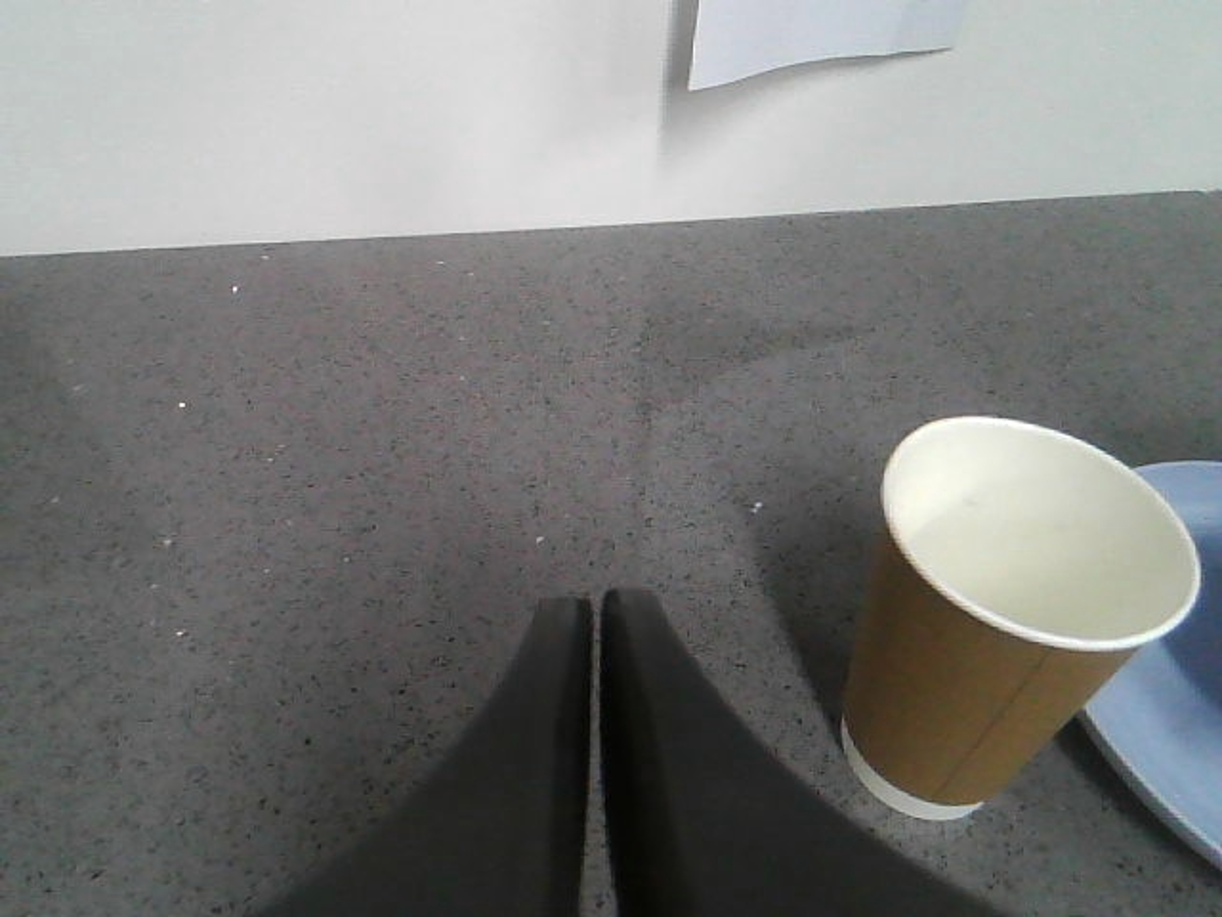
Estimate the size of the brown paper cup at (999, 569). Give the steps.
Real size ≈ 12.8 cm
Endpoints: (844, 715), (1116, 461)
Size in pixels = √((1116 − 844)² + (715 − 461)²) = 372 px
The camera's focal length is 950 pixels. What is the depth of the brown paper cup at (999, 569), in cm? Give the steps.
Depth = focal length × real size ÷ size in pixels = 950 × 12.8 ÷ 372 = 32.7 cm
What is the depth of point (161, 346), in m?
0.530
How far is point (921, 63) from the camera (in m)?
0.610
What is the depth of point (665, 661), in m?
0.097
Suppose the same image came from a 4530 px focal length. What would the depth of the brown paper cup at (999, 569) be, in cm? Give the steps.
Depth = focal length × real size ÷ size in pixels = 4530 × 12.8 ÷ 372 = 155.9 cm
